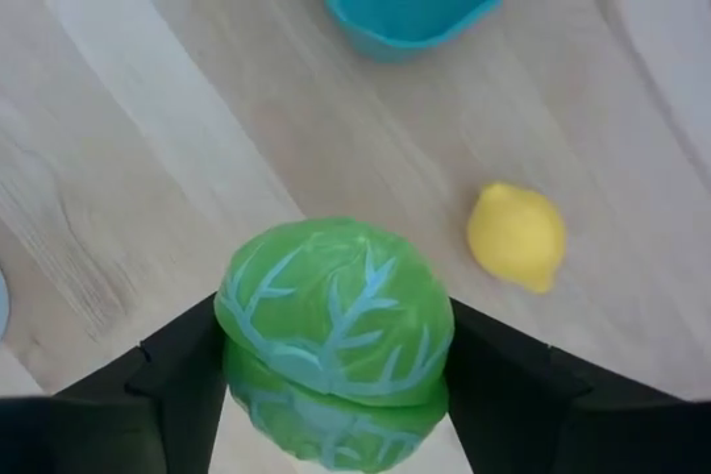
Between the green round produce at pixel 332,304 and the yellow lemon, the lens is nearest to the green round produce.
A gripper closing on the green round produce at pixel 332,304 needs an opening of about 47 millimetres.
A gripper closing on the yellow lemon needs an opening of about 47 millimetres.
